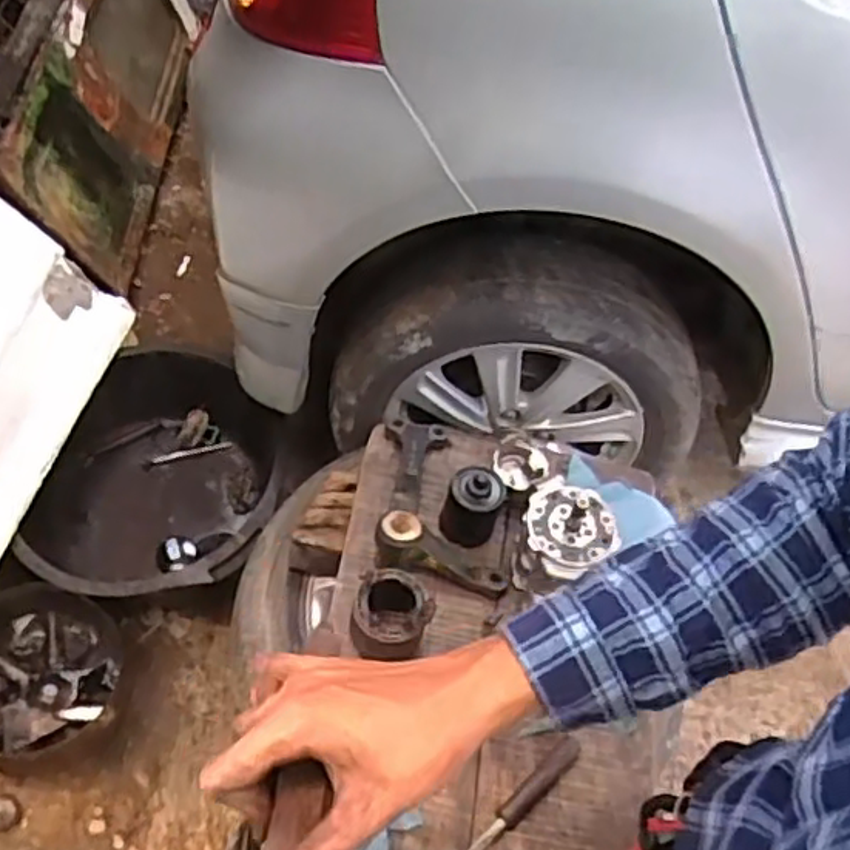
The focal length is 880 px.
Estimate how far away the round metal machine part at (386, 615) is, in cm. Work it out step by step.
Endpoints: (391, 568), (391, 662)
Real size ≈ 9.2 cm
Size in pixels = 662 − 568 = 94 px
Distance = focal length × real size / size in pixels = 880 × 9.2 / 94 = 86.1 cm
